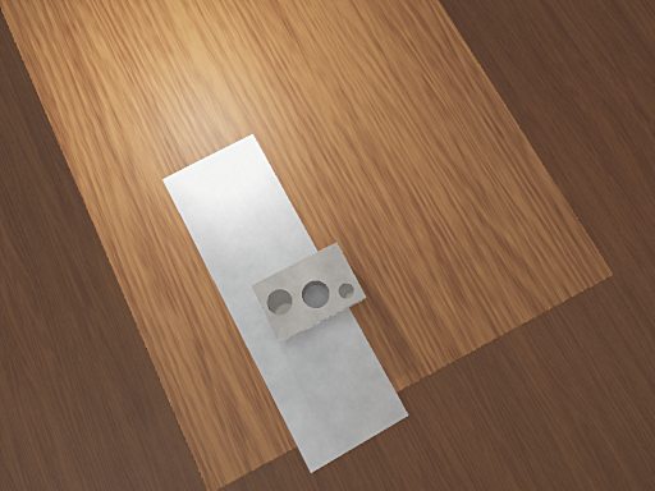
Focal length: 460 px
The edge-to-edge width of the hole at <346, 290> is 28 mm.
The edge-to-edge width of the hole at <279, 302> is 45 mm.
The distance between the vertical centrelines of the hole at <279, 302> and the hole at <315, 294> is 65 mm.
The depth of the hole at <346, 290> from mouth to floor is 10 mm.
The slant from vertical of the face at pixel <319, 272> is 89°.
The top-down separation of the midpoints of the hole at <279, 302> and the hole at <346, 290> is 119 mm.
